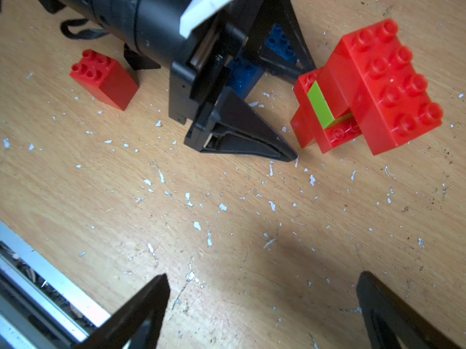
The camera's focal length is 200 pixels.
Input: The loose red brick: still ahead of the fingertips after they advance 24cm in the direction they face?
Output: Nope
Input: Sideways, where's the loose red brick compared to the fingertips? Reply in plain English.
Output: The horizontal offset in the image from the tool tip to the loose red brick is 14.7cm left.
Input: Teleop check: in the wrist view, should I jog up or down to line up with the loose red brick, and how far? Reply in plain English.
Output: In the end effector frame, the vertical misalignment between the approach axis and the loose red brick is 8.0cm up.
